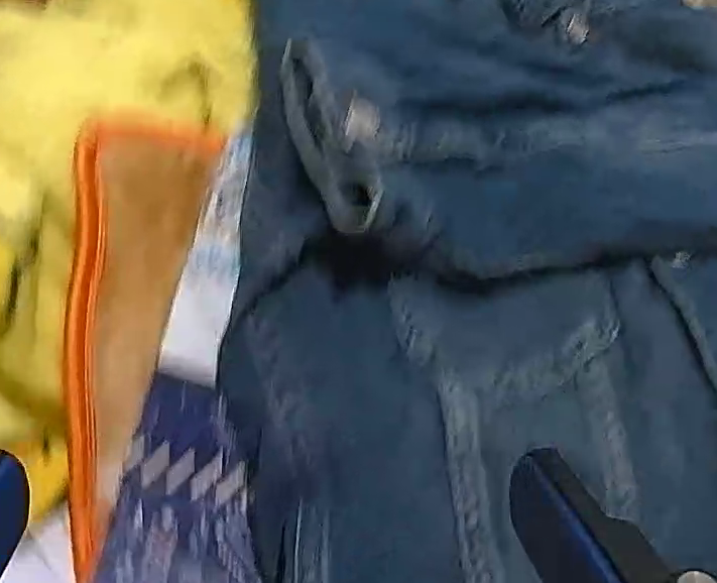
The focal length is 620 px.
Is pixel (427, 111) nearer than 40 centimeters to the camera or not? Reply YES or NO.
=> YES
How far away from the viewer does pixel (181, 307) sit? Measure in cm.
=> 24.4 centimeters
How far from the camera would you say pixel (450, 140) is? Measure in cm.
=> 32.3 centimeters
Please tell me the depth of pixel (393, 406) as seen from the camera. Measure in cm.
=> 25.6 centimeters
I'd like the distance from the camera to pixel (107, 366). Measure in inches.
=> 9.0 inches
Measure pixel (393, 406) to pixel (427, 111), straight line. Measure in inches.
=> 6.2 inches
